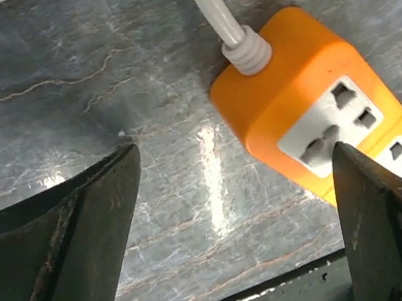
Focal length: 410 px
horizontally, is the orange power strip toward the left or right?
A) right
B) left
A
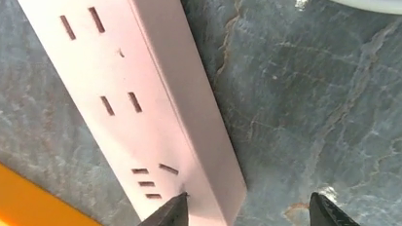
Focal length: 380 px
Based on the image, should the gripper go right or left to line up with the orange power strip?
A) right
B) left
B
